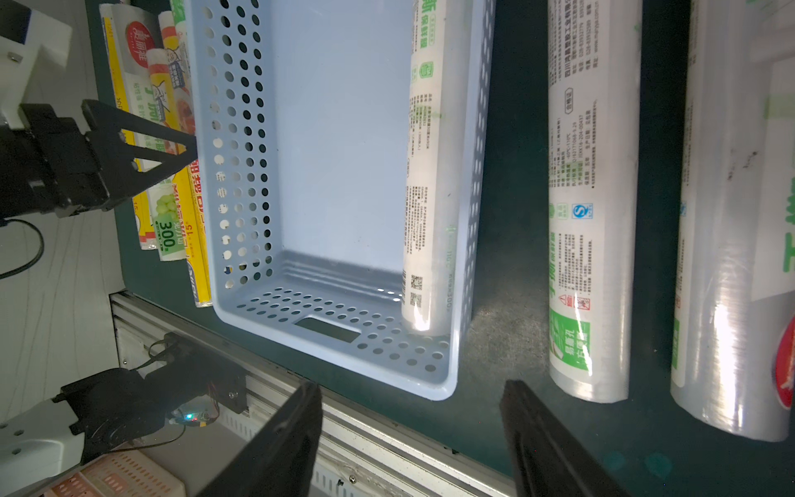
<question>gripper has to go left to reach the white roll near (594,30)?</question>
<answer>no</answer>
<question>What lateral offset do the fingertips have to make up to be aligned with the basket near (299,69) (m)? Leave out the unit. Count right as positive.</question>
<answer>-0.117</answer>
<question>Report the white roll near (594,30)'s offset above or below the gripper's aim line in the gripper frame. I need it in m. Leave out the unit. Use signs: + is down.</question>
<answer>-0.117</answer>
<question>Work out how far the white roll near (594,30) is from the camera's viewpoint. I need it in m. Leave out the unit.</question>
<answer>0.154</answer>
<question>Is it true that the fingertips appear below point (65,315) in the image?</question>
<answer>yes</answer>
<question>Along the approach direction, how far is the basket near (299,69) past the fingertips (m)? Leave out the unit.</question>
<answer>0.273</answer>
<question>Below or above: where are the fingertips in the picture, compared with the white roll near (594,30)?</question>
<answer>below</answer>
